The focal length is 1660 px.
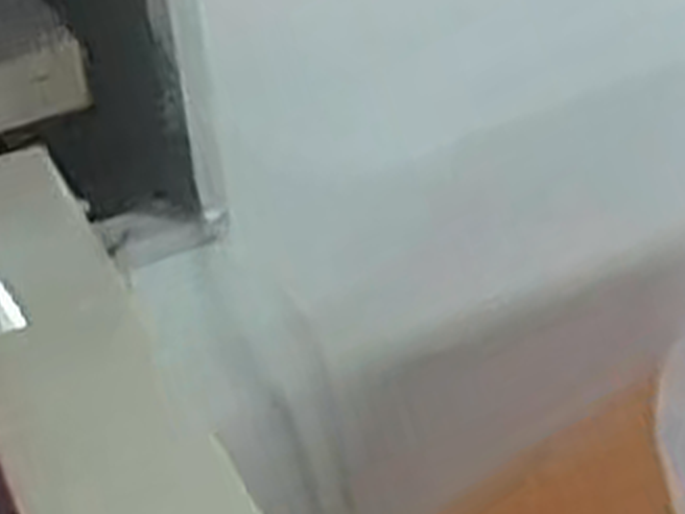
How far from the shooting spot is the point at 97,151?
1.340m

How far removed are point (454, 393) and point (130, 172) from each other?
1.479 ft

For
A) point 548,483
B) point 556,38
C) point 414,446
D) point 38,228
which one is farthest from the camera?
point 414,446

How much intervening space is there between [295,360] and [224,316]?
0.096 metres

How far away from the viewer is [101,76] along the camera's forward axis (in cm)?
129.6

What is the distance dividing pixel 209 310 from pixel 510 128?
323mm

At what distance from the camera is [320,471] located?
160.7 centimetres

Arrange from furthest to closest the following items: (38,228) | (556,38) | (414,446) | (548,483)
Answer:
(414,446)
(556,38)
(38,228)
(548,483)

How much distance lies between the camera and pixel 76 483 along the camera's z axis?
151.1cm

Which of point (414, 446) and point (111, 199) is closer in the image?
point (111, 199)

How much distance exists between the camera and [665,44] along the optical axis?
1.594 meters

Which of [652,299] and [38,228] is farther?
[652,299]

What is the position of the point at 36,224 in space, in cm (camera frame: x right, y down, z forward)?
(-25.3, -2.7, 136.4)

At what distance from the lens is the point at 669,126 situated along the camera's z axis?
5.403ft

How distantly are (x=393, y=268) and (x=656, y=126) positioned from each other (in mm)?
311

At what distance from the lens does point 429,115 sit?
145.8cm

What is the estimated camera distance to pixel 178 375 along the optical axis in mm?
1484

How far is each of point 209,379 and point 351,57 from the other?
0.331 meters

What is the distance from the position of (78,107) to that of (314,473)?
474 millimetres

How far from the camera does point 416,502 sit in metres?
1.674

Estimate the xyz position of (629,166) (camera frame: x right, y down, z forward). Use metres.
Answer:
(0.278, -0.088, 1.636)

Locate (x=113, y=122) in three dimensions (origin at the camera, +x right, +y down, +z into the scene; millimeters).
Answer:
(-184, -108, 1328)

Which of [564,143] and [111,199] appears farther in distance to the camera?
[564,143]
